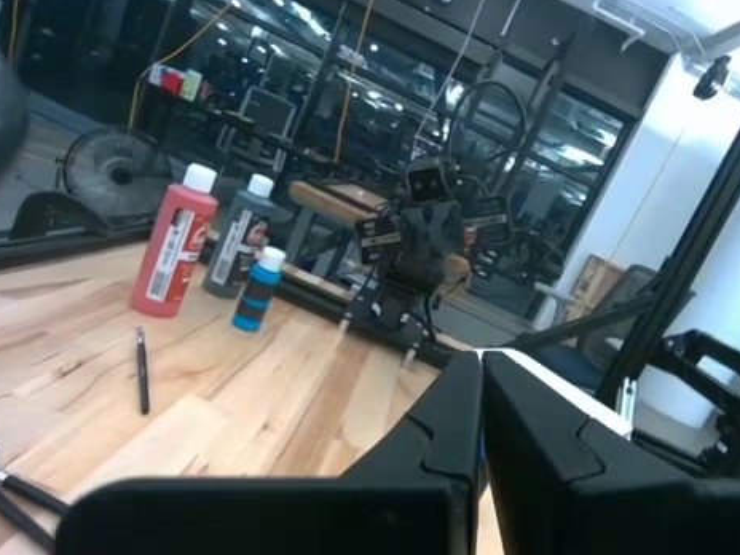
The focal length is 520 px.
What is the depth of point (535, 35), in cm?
408.4
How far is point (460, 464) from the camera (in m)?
0.060
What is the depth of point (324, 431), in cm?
48.7
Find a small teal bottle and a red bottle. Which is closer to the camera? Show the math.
Small teal bottle: pixel (267, 271), depth ≈ 59.9 cm
Red bottle: pixel (188, 203), depth ≈ 52.1 cm
Comparison: 52.1 < 59.9
Closer to the camera: red bottle
